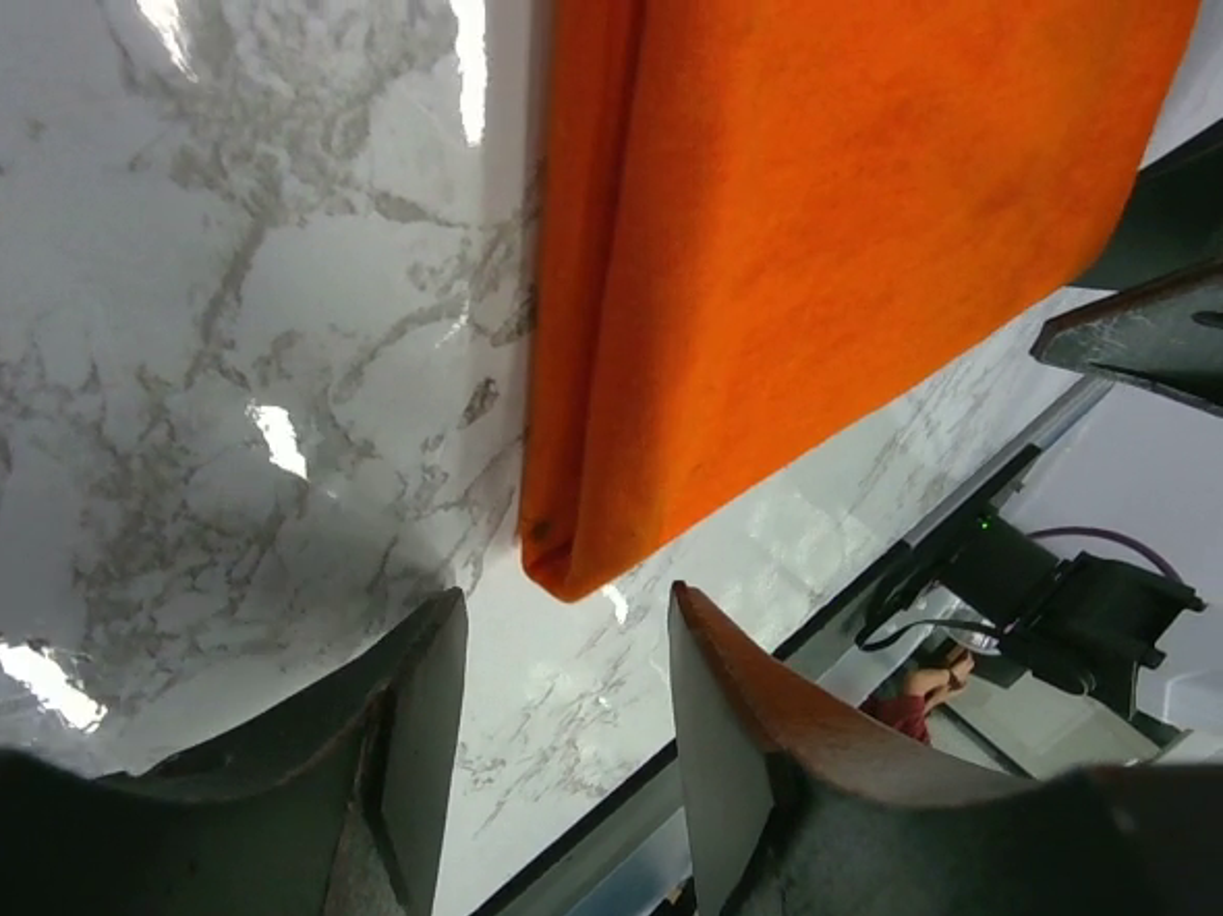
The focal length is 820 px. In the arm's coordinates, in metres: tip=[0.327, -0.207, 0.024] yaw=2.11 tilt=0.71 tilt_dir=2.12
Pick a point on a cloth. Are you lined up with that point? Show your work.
Cloth: pixel (805, 195)
Going straight down, the gripper lands at: (551, 590)
Gap right in the image ≈ 0.051 m
Gap up in the image ≈ 0.060 m
Image right, in the arm's axes = (cos(yaw), sin(yaw)) = (cos(2.11), sin(2.11)) = (-0.513, 0.858)
Image up, in the arm's axes = (-sin(yaw), cos(yaw)) = (-0.858, -0.513)
Move = gap right · image right + gap up · image up = 0.051 · (-0.513, 0.858) + 0.060 · (-0.858, -0.513) = (-0.078, 0.013) m
Target = tip + move = (0.327, -0.207) + (-0.078, 0.013) = (0.249, -0.194) m
Length of the move = √((-0.078)² + 0.013²) = 0.079 m
Lined up (within 0.02 m)? 0.079 ≥ 0.02, so no
